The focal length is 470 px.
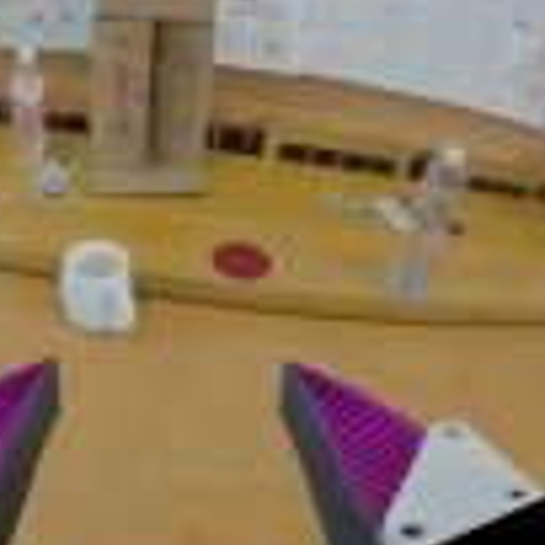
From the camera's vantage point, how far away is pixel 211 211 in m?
0.80

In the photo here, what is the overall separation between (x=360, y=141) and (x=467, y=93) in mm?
299

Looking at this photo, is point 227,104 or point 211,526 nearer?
point 211,526

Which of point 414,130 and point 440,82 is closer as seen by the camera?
point 440,82

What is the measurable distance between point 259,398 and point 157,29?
0.64 meters

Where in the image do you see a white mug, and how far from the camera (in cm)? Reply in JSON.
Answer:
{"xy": [98, 285], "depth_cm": 53.3}

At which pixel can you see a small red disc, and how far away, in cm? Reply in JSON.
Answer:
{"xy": [243, 264], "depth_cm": 70.1}

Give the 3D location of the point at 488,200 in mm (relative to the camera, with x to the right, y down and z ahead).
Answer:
(558, -155, 1087)

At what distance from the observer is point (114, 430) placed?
0.48m

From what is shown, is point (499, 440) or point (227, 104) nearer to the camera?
point (499, 440)

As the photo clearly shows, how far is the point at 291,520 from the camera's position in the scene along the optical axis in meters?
0.44

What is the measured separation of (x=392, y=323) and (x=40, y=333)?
20.48 inches

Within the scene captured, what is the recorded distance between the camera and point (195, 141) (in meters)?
0.87

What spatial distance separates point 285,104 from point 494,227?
55.5 centimetres

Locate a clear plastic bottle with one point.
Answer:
(440, 195)

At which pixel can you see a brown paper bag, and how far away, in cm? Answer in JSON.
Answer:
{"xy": [157, 72], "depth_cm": 78.5}

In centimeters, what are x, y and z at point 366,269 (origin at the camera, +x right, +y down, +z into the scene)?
(15.3, -0.1, 75.4)

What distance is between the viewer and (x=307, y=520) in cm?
44.7

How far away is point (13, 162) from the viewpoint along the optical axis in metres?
0.80

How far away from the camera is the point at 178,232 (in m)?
0.73

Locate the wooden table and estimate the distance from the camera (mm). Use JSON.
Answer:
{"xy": [162, 451], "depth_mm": 478}

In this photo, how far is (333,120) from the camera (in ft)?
3.40
